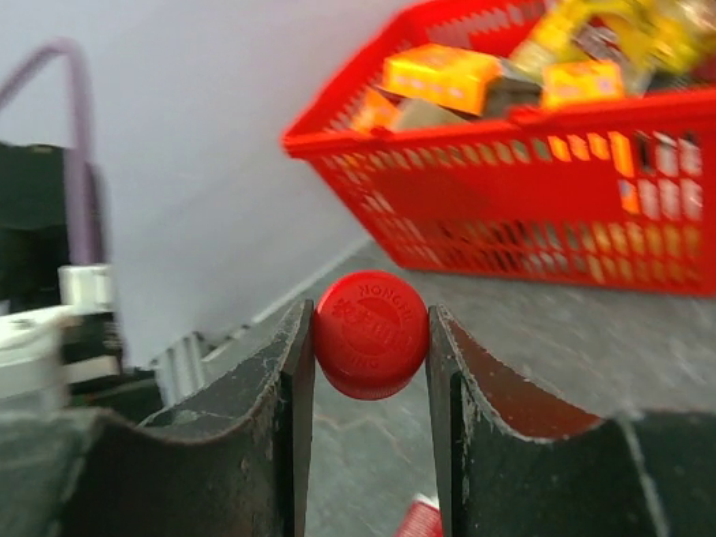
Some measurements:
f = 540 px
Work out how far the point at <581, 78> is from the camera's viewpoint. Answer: 513 mm
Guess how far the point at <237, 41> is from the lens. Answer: 686 mm
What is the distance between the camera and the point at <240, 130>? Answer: 739 mm
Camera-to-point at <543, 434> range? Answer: 64 mm
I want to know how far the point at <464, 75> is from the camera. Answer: 612 mm
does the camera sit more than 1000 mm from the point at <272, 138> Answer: nope
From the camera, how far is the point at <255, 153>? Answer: 762 mm
